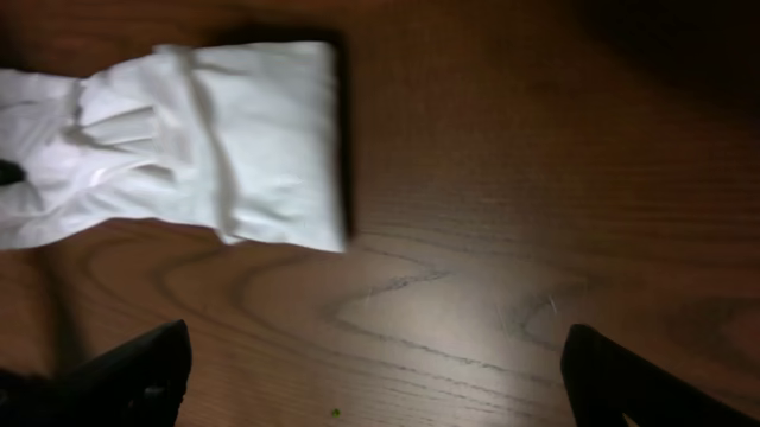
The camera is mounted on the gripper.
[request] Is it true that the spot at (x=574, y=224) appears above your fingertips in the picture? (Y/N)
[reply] Y.
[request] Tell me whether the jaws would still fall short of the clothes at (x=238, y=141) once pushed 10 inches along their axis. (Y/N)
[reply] N.
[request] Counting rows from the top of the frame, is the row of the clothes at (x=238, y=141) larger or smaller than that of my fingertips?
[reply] Smaller.
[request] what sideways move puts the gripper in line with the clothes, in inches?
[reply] 4.0 inches left.
